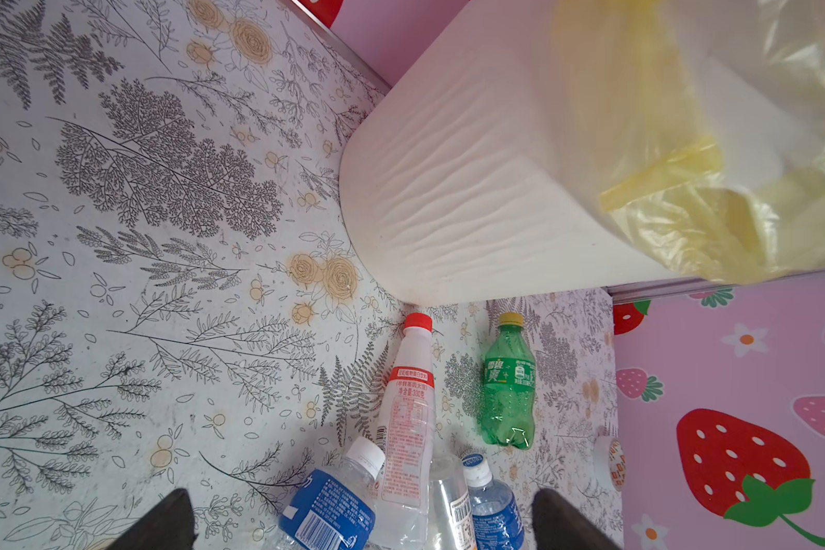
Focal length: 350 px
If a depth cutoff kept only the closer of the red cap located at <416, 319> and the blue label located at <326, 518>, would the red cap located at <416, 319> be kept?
no
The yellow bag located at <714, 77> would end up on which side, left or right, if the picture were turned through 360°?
right
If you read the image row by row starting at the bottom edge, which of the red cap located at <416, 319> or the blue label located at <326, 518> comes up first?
the blue label
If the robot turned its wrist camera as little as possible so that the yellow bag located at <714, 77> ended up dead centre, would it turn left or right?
right
